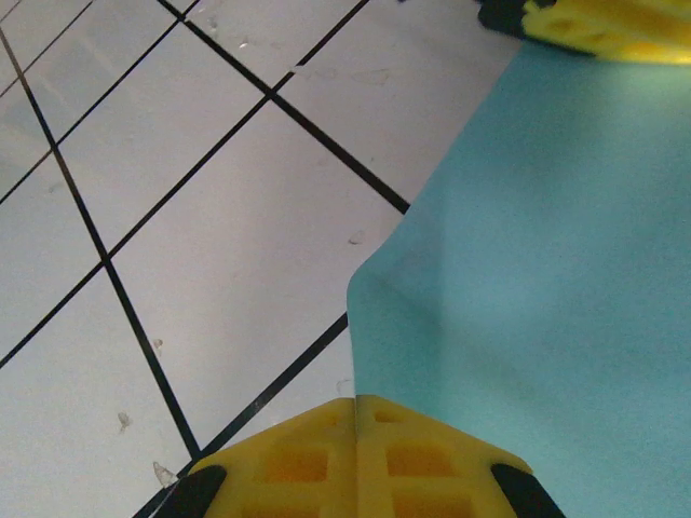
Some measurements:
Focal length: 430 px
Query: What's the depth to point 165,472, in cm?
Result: About 13.5 centimeters.
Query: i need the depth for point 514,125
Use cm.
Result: About 13.0 centimeters.
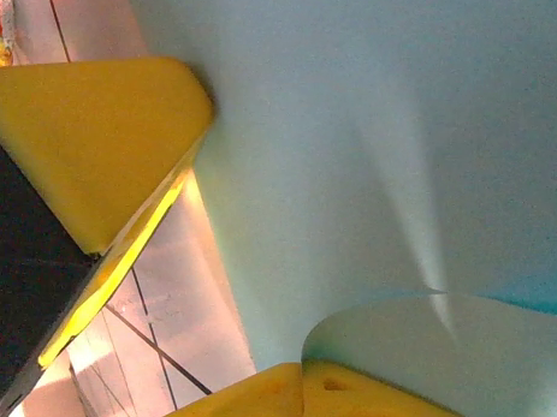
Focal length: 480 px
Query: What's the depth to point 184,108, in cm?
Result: About 9.3 centimeters.
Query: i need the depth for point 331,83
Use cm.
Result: About 6.9 centimeters.
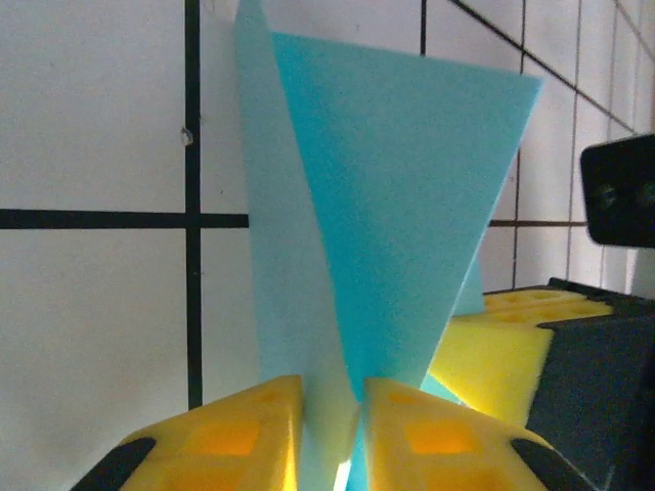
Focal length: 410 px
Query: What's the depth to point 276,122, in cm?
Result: About 11.5 centimeters.
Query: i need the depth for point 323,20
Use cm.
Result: About 12.9 centimeters.
